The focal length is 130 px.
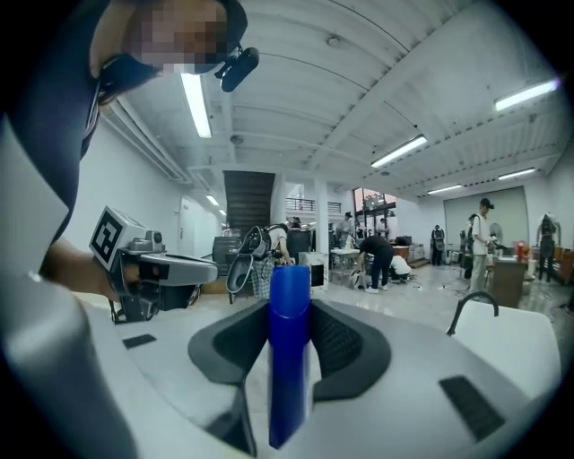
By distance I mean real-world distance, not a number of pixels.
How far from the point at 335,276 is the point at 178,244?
4.56m

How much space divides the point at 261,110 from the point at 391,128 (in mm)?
2223

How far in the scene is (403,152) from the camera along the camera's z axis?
1.80 m

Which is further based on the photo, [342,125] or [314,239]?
[314,239]

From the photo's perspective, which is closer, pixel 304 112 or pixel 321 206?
pixel 304 112

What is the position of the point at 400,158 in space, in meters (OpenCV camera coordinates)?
(2.711, -1.826, 2.496)

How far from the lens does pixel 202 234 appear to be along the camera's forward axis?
17.131 feet

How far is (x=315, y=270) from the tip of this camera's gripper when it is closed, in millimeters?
2680

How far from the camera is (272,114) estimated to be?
167.8 cm

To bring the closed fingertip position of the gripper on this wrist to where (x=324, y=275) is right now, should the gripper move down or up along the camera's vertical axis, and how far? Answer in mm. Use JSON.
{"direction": "down", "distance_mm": 830}

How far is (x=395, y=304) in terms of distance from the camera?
180.8cm

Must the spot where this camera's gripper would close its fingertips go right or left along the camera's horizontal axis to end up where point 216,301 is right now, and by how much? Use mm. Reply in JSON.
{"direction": "left", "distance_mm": 1320}

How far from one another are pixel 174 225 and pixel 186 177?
1.34 meters

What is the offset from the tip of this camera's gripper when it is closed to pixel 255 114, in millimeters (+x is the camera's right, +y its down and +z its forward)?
(-510, -1872, 1542)

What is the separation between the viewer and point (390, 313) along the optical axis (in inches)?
62.69

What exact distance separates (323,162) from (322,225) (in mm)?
1586

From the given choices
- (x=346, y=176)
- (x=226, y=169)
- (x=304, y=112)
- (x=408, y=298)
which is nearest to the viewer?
(x=304, y=112)

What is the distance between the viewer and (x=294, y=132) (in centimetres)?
210.7

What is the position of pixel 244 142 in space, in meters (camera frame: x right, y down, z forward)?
(-0.873, -1.787, 2.295)

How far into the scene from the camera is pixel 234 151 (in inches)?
91.59

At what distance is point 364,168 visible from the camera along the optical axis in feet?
10.71

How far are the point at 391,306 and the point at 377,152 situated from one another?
3132mm

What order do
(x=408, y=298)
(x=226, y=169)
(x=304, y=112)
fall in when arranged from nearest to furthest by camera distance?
(x=304, y=112) → (x=408, y=298) → (x=226, y=169)

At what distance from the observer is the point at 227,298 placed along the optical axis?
232.1 centimetres

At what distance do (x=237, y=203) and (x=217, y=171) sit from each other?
129.7cm

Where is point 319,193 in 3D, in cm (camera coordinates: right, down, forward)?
(76.9, -100.0, 326.9)
